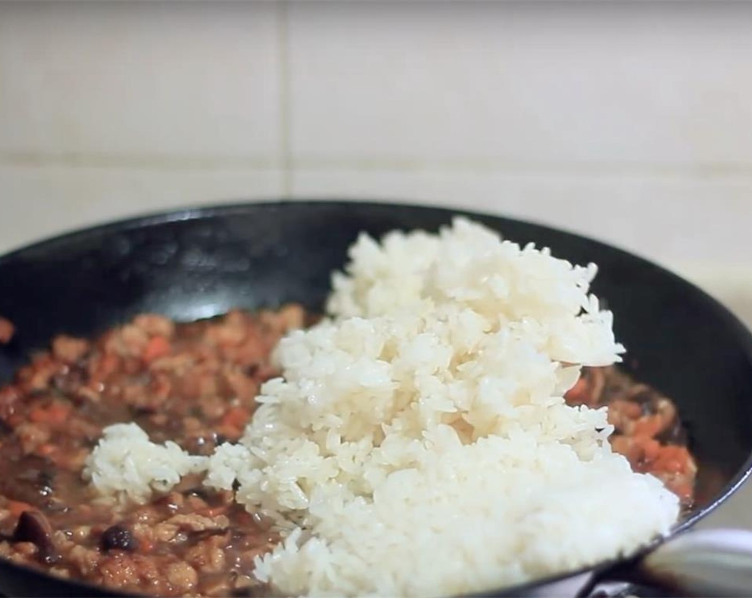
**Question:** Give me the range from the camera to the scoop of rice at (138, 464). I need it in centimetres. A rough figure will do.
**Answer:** I'd estimate 62 centimetres.

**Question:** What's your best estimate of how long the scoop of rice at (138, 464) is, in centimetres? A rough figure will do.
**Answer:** About 4 centimetres.

